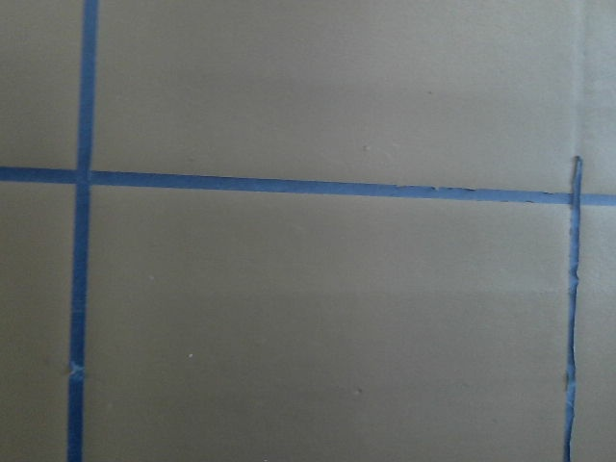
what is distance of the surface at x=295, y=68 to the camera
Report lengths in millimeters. 344
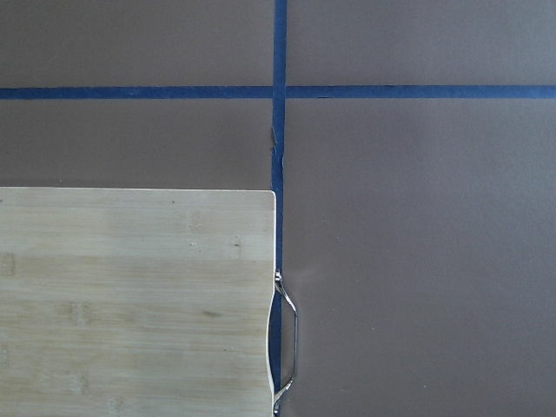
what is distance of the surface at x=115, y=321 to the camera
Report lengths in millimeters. 326
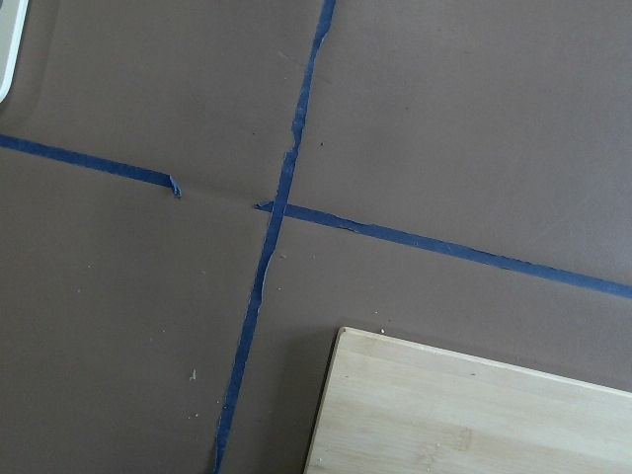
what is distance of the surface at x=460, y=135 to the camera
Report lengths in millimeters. 369
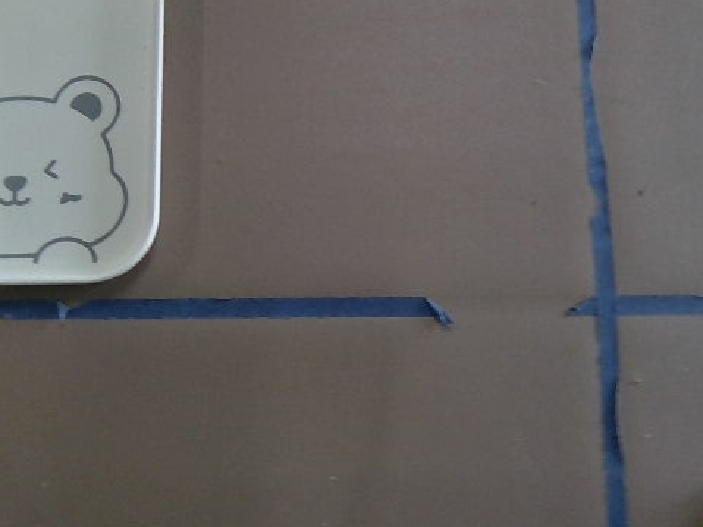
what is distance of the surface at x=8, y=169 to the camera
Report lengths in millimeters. 336
